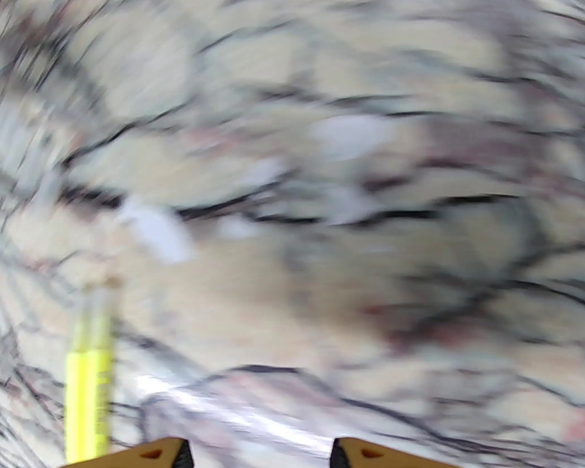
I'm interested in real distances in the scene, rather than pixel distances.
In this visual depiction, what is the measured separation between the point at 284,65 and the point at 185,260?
11.9 cm

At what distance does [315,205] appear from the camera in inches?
7.25

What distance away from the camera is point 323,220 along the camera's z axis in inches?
7.20

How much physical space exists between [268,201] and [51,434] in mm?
227

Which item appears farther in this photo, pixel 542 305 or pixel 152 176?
pixel 152 176

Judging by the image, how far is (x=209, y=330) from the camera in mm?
187

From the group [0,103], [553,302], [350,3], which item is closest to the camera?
[553,302]

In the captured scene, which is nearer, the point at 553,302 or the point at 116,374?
the point at 553,302

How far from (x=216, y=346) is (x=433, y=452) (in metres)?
0.131

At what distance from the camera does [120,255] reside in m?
0.198

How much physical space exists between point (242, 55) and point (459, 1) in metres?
0.142

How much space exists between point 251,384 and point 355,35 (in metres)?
0.197

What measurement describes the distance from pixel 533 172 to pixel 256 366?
17.9 cm

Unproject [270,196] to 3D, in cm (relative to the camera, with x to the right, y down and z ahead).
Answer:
(-1.1, -1.9, 18.8)

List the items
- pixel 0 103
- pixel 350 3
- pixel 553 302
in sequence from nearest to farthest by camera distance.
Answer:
pixel 553 302
pixel 350 3
pixel 0 103

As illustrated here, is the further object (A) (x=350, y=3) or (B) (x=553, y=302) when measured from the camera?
(A) (x=350, y=3)

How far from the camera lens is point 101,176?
0.205 m

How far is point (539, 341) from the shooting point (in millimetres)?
159

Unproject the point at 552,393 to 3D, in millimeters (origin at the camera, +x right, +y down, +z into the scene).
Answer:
(148, 87, 154)

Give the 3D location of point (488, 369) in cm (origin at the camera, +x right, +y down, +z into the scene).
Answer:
(10.2, 6.8, 16.3)

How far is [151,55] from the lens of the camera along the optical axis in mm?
208

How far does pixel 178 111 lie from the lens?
0.658 ft

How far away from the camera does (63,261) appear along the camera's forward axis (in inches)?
8.07
